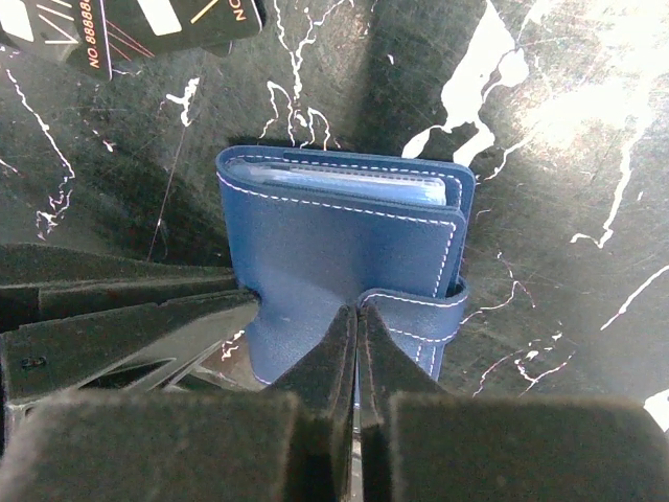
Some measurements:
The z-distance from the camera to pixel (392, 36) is 11 cm.
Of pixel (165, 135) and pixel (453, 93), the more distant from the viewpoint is pixel (165, 135).
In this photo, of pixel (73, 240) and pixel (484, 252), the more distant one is pixel (73, 240).
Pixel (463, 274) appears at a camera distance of 16 cm.
